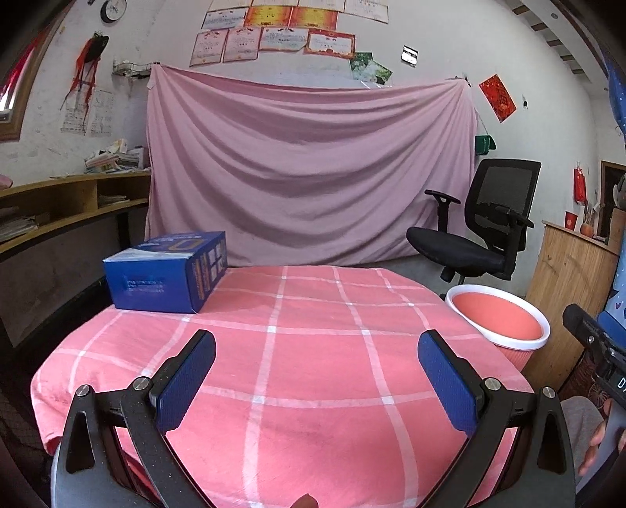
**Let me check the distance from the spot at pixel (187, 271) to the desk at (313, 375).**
approx. 18.2 cm

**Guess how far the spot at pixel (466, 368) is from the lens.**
approx. 7.0 cm

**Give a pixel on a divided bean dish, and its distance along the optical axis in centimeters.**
not visible

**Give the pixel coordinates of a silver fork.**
silver fork not found

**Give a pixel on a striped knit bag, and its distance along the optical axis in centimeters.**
not in this picture

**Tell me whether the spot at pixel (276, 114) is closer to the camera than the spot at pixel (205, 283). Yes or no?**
no

